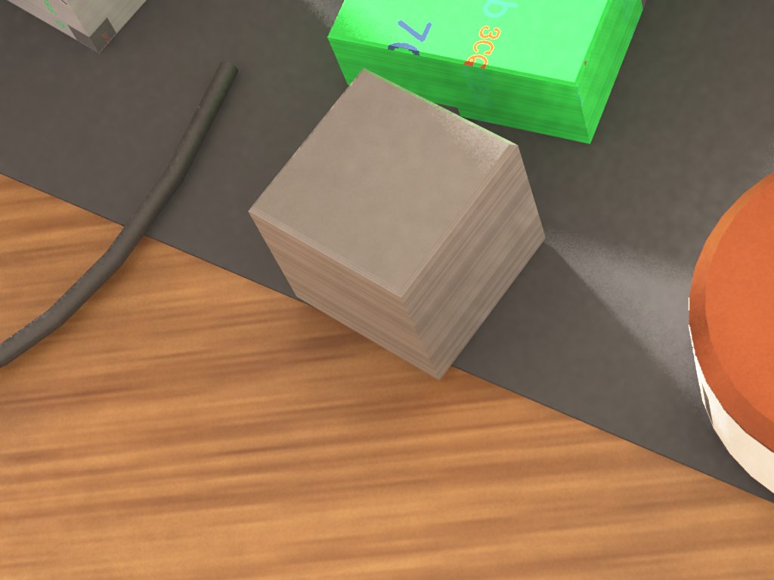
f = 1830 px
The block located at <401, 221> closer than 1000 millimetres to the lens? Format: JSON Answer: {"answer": true}
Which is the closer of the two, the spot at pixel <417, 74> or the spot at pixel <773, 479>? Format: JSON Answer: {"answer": "spot at pixel <773, 479>"}
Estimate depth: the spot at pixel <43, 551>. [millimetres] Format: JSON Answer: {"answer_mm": 460}
